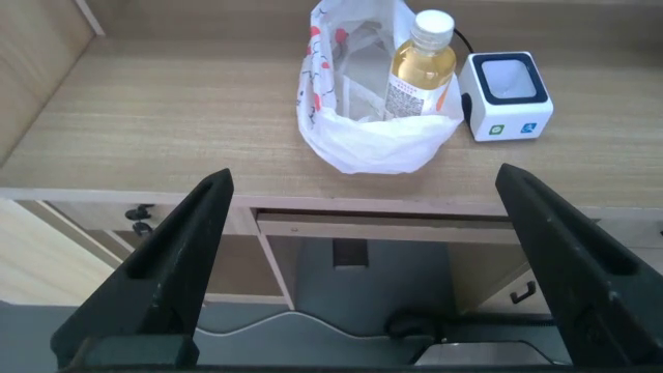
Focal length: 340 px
**Question:** Give a pixel on the bottle, and its distance along the optical axis in centimetres.
**Answer:** (421,57), 33.5 cm

**Question:** Range to the bag, in centimetres? Digits only.
**Answer:** 50.1

**Question:** How much larger is the depth of point (381,257) than that of point (285,89), in centimetres? Digits only.
**Answer:** 60.0

